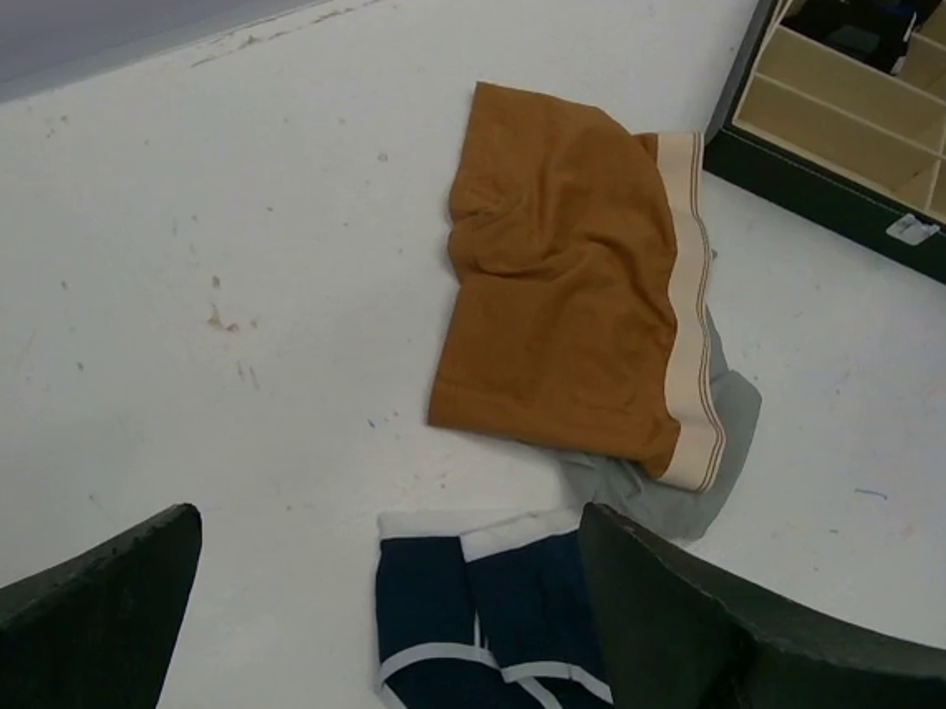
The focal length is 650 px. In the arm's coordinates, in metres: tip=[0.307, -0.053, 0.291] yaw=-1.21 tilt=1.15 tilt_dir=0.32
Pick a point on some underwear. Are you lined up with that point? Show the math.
Underwear: at (491, 663)
Where the gripper would land if lowered straight down: (372, 574)
Offset right in the picture: about 0.076 m
Offset up in the picture: about -0.054 m
Picture right, in the arm's axes = (cos(yaw), sin(yaw)) = (cos(-1.21), sin(-1.21)) = (0.353, -0.936)
Picture up, in the arm's axes = (-sin(yaw), cos(yaw)) = (0.936, 0.353)
Move = offset right * picture right + offset up * picture up = 0.076 * (0.353, -0.936) + (-0.054) * (0.936, 0.353) = (-0.024, -0.090) m
Target = tip + move = (0.307, -0.053) + (-0.024, -0.090) = (0.283, -0.143) m
Distance to move = sqrt((-0.024)^2 + (-0.090)^2) = 0.093 m
Lined up (within 0.02 m)? 0.093 >= 0.02, so no
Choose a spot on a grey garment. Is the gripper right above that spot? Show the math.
Grey garment: at (671, 512)
Where the gripper would land if lowered straight down: (372, 574)
Offset right in the picture: about 0.205 m
Offset up in the picture: about 0.041 m
Picture right, in the arm's axes = (cos(yaw), sin(yaw)) = (cos(-1.21), sin(-1.21)) = (0.353, -0.936)
Picture up, in the arm's axes = (-sin(yaw), cos(yaw)) = (0.936, 0.353)
Move = offset right * picture right + offset up * picture up = 0.205 * (0.353, -0.936) + 0.041 * (0.936, 0.353) = (0.111, -0.177) m
Target = tip + move = (0.307, -0.053) + (0.111, -0.177) = (0.418, -0.230) m
Distance to move = sqrt(0.111^2 + (-0.177)^2) = 0.209 m
Lined up (within 0.02 m)? 0.209 >= 0.02, so no
